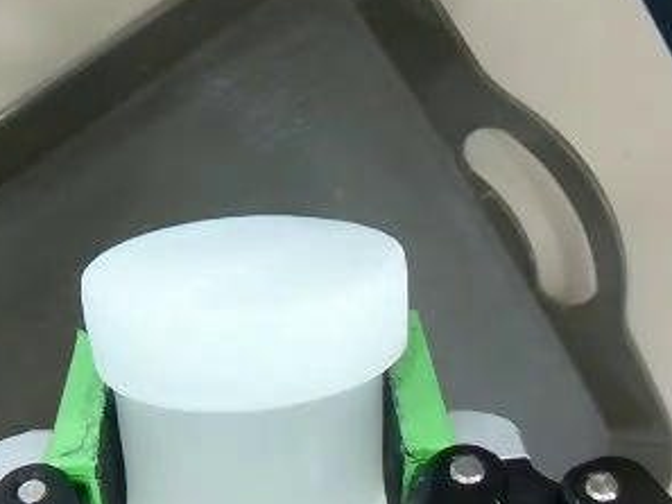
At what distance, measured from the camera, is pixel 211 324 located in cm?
11.1

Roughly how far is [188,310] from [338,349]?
21 millimetres

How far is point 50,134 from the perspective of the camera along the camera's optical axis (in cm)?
25.8

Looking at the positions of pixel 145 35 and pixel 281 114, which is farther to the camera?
pixel 281 114

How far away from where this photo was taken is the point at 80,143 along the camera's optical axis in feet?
0.879

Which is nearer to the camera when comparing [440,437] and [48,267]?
[440,437]

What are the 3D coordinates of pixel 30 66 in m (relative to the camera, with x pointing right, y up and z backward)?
(-0.104, 0.063, -0.263)

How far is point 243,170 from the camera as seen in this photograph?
287 millimetres

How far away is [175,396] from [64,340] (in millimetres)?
178

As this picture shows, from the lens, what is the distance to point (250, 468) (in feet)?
0.371

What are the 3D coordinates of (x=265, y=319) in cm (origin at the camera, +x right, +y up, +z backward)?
(-0.9, -0.9, -11.0)

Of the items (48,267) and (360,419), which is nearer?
(360,419)

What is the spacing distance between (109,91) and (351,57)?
8.9 cm

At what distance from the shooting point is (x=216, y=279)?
0.398ft

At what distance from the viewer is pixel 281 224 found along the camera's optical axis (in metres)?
0.146

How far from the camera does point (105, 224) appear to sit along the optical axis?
0.900ft

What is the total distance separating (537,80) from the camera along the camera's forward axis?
32.1cm

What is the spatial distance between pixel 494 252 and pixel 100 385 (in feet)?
0.721

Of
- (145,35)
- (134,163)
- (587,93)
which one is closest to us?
(145,35)

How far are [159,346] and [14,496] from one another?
29mm

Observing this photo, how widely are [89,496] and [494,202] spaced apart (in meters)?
0.233

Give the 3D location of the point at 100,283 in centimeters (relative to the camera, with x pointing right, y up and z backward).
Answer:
(-3.6, -0.5, -12.3)

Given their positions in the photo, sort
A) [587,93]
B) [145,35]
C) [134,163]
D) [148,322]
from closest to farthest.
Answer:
1. [148,322]
2. [145,35]
3. [134,163]
4. [587,93]
